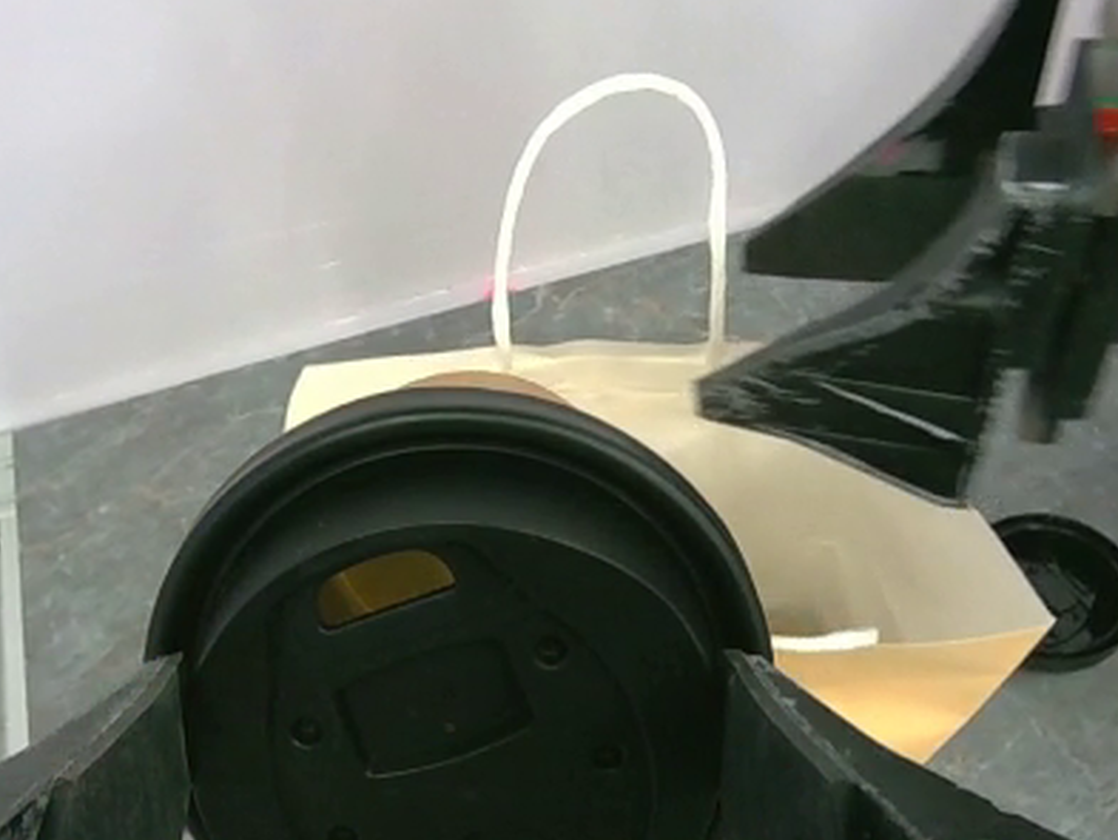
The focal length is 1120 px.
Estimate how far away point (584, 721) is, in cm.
14.9
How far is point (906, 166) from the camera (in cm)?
32.3
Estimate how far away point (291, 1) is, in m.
0.579
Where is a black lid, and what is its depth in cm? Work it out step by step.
Pixel: (1076, 570)
Endpoints: (1058, 515), (1092, 665)
Size in the image = √((1092 − 1058)² + (665 − 515)²) = 154 px
Physical size ≈ 8.5 cm
Depth = focal length × physical size / size in the image = 1120 × 8.5 / 154 = 61.8 cm
